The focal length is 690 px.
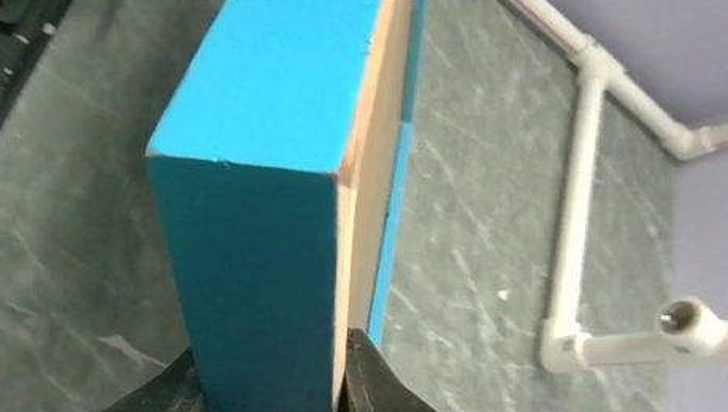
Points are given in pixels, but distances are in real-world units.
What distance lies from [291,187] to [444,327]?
53.0cm

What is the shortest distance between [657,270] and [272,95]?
2.715ft

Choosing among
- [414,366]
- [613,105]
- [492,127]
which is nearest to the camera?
[414,366]

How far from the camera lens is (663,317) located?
0.53 meters

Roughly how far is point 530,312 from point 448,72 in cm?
24.3

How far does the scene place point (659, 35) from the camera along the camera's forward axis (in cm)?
82.2

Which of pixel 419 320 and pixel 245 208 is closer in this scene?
pixel 245 208

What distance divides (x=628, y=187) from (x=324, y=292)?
0.81 metres

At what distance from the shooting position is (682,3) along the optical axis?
77.9cm

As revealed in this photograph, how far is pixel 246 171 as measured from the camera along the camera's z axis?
72mm

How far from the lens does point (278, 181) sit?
0.07 meters

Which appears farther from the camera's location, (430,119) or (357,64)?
(430,119)

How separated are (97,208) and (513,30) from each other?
0.51 metres

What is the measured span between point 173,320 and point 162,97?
0.16m

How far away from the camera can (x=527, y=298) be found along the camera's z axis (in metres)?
0.66

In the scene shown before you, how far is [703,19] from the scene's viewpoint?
792mm

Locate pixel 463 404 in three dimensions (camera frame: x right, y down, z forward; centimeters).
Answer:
(8.3, 16.8, 57.5)

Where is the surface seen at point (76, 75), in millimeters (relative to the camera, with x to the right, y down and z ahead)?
(-187, -85, 442)

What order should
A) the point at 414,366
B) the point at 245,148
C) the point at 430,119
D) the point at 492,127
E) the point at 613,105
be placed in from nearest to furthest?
the point at 245,148 → the point at 414,366 → the point at 430,119 → the point at 492,127 → the point at 613,105

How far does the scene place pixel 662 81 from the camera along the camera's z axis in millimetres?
883

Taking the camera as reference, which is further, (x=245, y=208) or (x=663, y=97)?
(x=663, y=97)

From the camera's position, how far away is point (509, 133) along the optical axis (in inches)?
28.15

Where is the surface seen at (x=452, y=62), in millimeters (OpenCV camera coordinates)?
(84, -138, 688)
